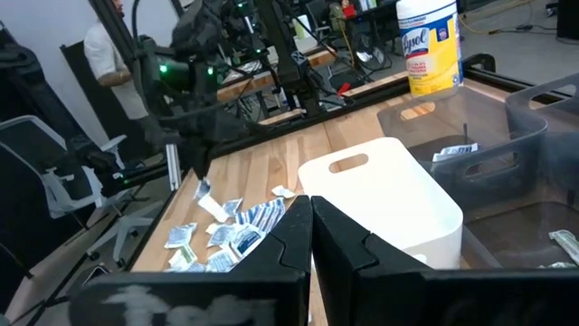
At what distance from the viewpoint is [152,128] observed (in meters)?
0.449

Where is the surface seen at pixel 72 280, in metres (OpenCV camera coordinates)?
(-1.660, 0.921, 2.250)

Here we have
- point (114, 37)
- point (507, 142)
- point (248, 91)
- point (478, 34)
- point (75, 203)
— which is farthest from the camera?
point (478, 34)

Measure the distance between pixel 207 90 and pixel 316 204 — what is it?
1.405 feet

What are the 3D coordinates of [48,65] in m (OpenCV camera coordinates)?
(-2.949, -1.175, 3.588)

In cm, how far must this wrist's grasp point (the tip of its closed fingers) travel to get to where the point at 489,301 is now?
7.6

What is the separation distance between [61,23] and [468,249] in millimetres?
4655

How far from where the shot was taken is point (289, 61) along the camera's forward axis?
0.681 metres

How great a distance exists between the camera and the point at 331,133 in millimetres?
682

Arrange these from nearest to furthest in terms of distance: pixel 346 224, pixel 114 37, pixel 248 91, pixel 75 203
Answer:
pixel 346 224
pixel 114 37
pixel 248 91
pixel 75 203

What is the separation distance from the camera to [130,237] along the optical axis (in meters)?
2.391

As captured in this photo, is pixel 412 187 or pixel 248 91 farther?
pixel 248 91

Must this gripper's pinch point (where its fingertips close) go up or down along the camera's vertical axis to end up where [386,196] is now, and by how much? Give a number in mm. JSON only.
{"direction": "down", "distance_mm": 32}

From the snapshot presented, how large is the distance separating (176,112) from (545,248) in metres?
0.475

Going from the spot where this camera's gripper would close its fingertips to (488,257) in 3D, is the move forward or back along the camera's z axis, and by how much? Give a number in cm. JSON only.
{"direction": "forward", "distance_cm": 12.4}

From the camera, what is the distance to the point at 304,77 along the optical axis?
70.7 centimetres

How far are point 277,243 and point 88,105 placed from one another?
4611mm

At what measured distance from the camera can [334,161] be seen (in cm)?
40.9

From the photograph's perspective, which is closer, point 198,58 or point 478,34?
point 198,58

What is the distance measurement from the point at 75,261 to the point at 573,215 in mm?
3171

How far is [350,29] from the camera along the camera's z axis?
4.070 meters

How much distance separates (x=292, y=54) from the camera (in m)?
0.680

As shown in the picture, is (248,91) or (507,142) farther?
(248,91)

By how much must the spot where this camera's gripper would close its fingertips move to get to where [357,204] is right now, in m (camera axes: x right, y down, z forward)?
(0.090, 0.043, 0.311)

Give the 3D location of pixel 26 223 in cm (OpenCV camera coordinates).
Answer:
(-235.6, 56.2, 263.0)

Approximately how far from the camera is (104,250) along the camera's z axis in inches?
94.27

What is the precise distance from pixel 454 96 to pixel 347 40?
3986 mm
